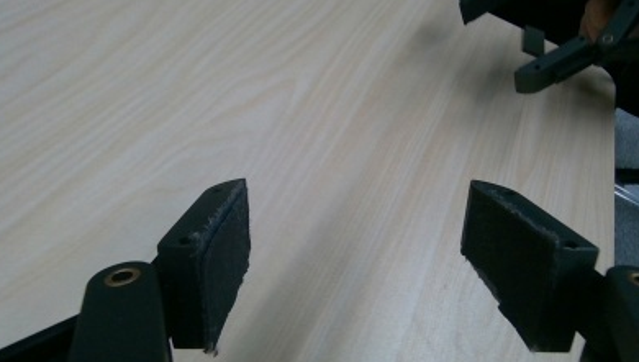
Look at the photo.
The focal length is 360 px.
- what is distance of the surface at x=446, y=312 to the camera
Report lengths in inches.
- It's 7.0 inches away.
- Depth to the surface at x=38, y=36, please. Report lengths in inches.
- It's roughly 9.1 inches from the lens.
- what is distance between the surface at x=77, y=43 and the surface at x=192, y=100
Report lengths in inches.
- Around 3.4 inches, point to point.
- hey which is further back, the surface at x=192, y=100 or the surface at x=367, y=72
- The surface at x=367, y=72, by depth.
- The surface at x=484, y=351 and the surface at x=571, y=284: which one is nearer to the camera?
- I'd say the surface at x=571, y=284.
